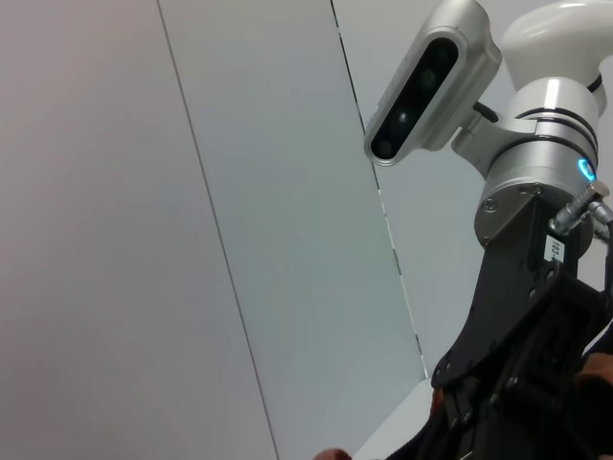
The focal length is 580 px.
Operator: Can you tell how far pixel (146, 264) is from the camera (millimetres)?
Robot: 494 mm.
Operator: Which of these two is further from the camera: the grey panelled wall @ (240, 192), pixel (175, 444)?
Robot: The grey panelled wall @ (240, 192).
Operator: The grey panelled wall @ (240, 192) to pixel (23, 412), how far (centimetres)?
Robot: 31.2 cm.
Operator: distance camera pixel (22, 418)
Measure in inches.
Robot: 15.1 in.
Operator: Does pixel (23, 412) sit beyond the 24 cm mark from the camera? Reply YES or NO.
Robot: YES.
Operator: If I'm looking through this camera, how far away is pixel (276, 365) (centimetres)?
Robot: 61.7 cm.
